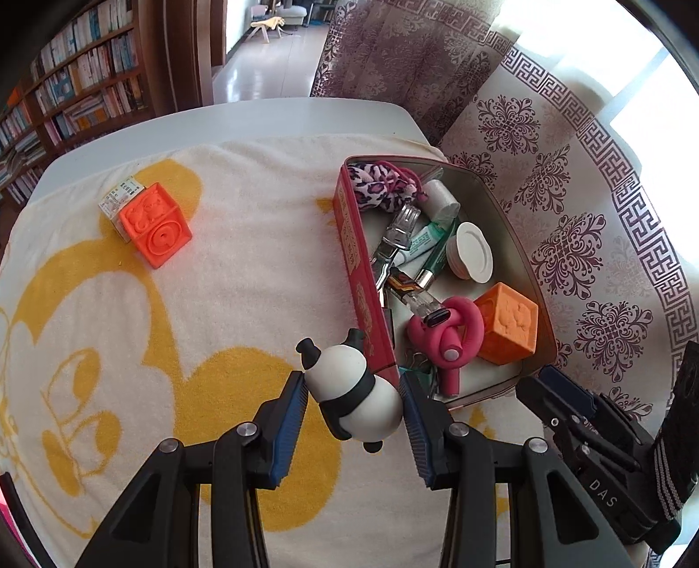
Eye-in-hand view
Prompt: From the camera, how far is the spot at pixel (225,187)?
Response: 28 centimetres

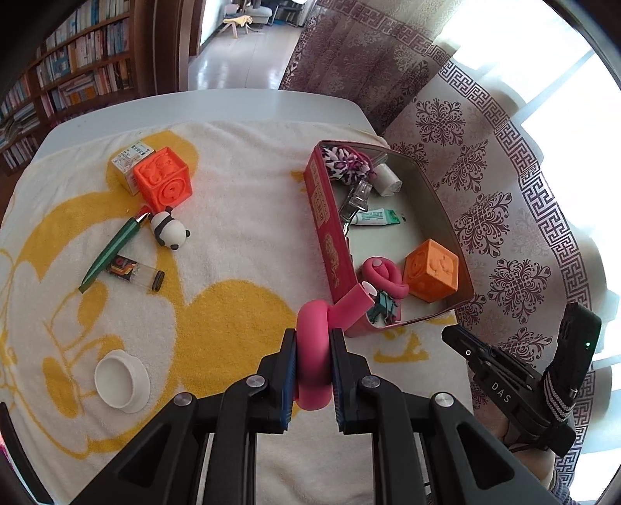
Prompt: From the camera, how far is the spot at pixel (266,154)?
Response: 31 centimetres

